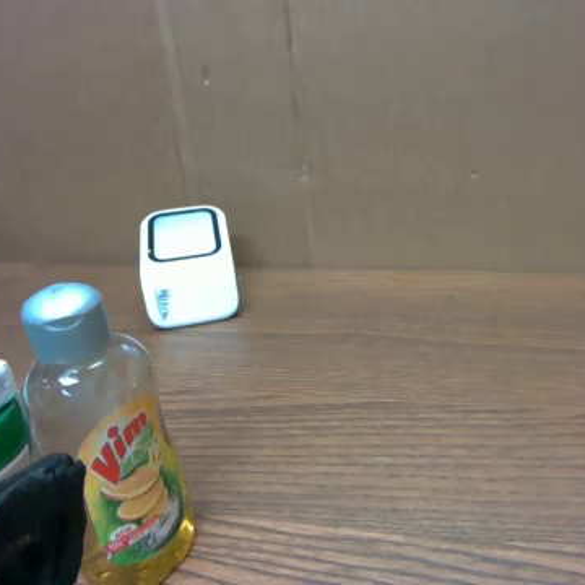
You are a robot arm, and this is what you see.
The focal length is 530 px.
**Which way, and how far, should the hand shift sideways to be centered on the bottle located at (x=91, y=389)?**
Left 119mm.

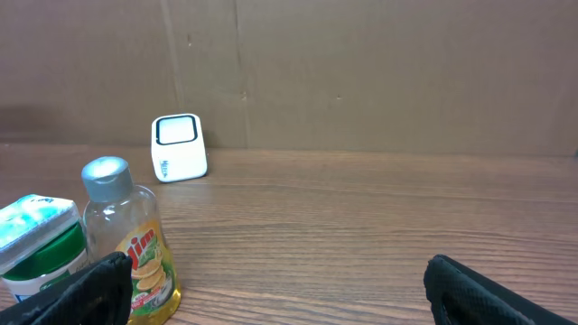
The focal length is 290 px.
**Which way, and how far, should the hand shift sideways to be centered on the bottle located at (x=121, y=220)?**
Left 129mm.

